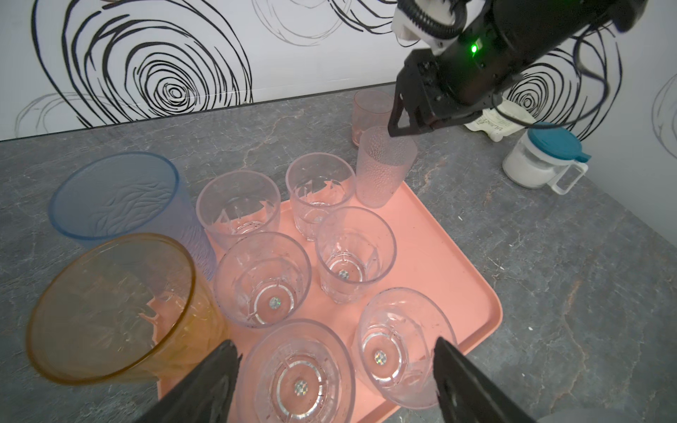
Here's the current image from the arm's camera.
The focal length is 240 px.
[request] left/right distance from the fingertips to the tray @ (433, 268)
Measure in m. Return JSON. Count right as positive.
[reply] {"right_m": 0.140}
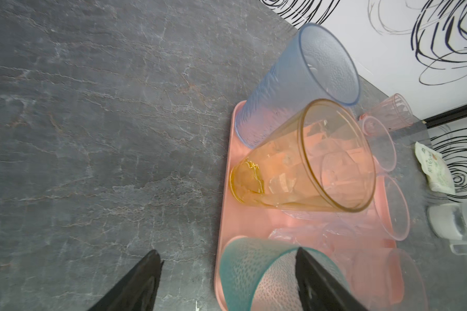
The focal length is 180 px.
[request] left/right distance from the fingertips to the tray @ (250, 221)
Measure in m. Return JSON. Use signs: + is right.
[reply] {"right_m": 0.031}
